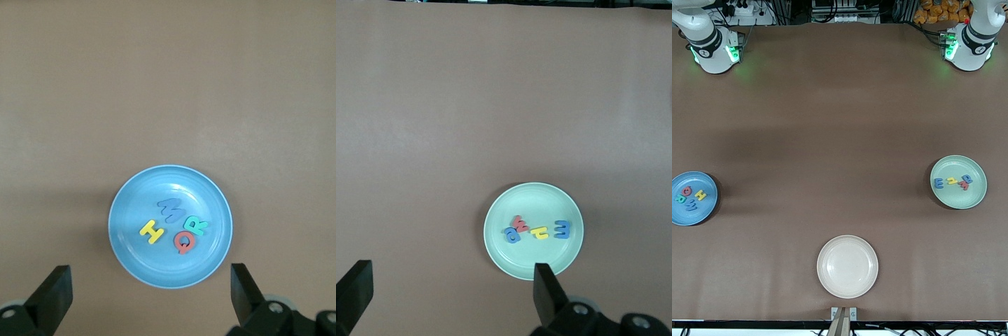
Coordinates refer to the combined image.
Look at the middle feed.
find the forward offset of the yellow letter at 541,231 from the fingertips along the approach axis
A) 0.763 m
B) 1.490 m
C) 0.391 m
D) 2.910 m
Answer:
C
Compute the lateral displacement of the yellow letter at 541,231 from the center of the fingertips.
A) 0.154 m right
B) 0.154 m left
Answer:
A
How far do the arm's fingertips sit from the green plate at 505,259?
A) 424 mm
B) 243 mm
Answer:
A
